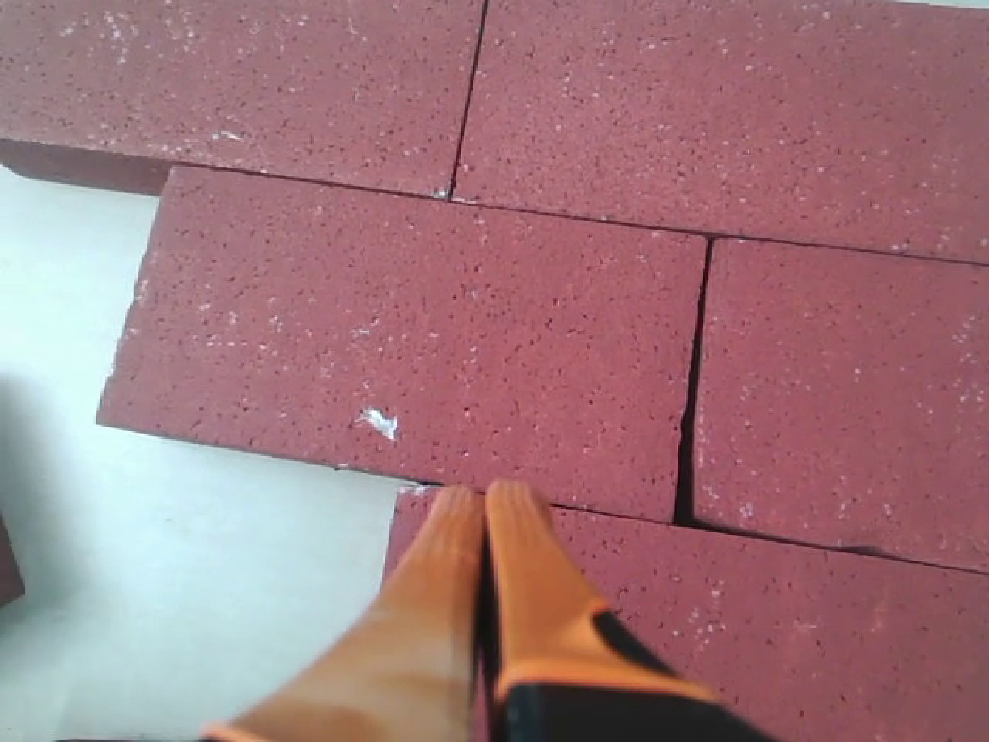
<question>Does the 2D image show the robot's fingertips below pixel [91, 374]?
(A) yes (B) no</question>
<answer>A</answer>
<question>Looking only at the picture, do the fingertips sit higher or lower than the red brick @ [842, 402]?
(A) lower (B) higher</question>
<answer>A</answer>
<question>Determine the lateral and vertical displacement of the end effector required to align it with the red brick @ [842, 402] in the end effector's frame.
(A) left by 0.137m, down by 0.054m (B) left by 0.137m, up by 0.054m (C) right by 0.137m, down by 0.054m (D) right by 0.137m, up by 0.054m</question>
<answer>C</answer>
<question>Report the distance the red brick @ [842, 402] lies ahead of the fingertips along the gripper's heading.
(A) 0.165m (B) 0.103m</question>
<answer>A</answer>
